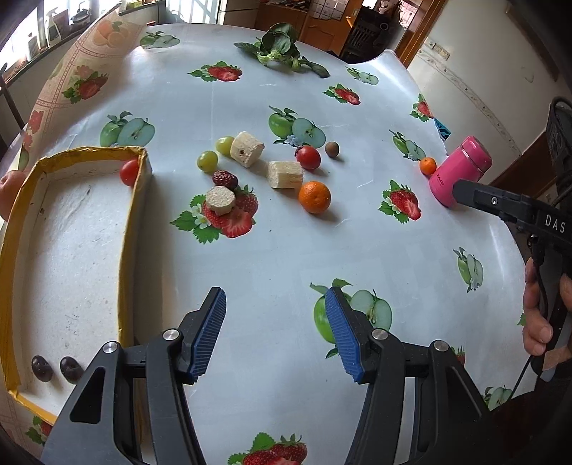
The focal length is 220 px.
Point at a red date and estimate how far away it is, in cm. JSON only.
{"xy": [225, 178], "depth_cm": 22.7}
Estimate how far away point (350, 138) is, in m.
0.329
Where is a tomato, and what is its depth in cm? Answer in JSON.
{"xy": [308, 157], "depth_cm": 26.5}
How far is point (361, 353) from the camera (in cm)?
6.8
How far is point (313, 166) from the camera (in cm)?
27.0
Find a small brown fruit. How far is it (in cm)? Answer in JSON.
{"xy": [332, 148], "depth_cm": 29.0}
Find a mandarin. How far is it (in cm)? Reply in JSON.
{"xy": [315, 197], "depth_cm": 22.9}
